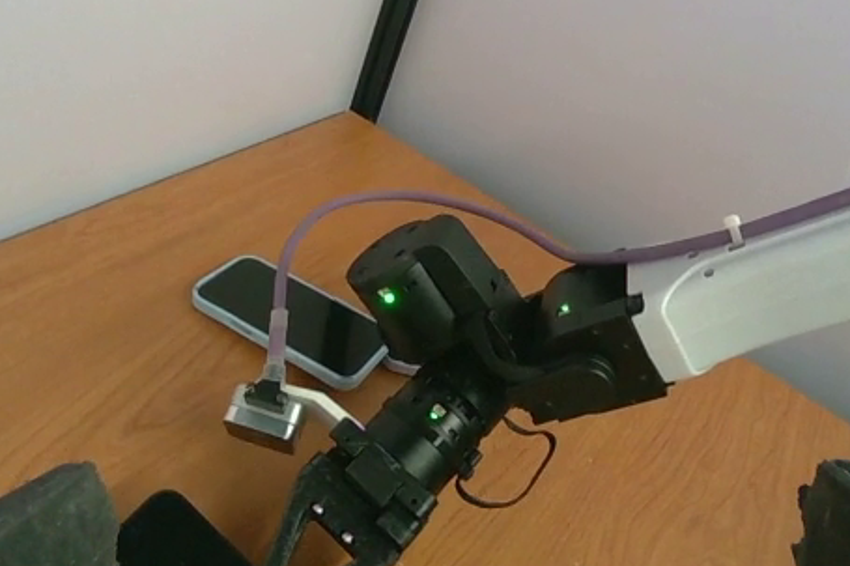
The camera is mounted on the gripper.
- how far ahead along the gripper direction is the phone case at pixel [342, 380]
A: 19.1 centimeters B: 36.8 centimeters
- B: 36.8 centimeters
- State the lateral offset of the phone case at pixel [342, 380] with respect to the gripper tips.
A: 7.8 centimeters to the left B: 7.8 centimeters to the right
- A: 7.8 centimeters to the left
